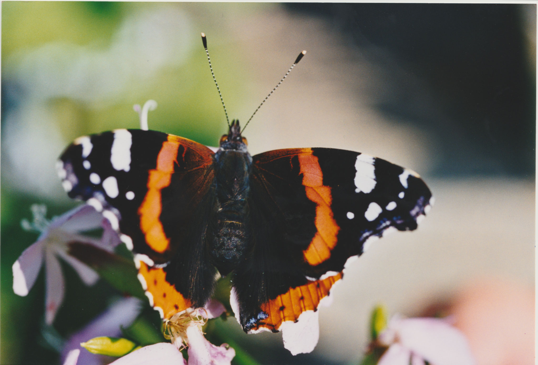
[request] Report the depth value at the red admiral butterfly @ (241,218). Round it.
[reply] 9 centimeters
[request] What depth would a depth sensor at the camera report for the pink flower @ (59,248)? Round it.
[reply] 10 centimeters
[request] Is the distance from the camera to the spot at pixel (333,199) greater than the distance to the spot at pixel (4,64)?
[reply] No
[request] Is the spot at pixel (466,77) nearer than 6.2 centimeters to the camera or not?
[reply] No
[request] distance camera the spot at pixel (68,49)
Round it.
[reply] 12 centimeters
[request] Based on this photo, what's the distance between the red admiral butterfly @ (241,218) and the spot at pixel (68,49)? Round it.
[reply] 6 centimeters
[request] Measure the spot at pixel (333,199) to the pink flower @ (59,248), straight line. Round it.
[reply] 5 centimeters
